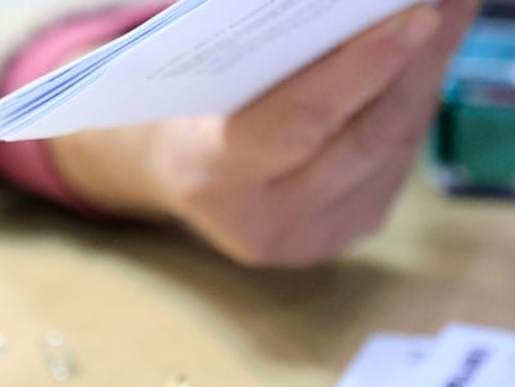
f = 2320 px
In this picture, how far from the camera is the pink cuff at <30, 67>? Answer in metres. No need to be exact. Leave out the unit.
0.90
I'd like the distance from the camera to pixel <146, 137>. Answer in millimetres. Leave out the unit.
857
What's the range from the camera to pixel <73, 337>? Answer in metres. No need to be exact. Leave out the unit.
0.83
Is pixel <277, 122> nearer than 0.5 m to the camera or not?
No
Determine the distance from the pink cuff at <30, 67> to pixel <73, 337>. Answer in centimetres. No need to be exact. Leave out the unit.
12
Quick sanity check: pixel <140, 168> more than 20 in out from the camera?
Yes
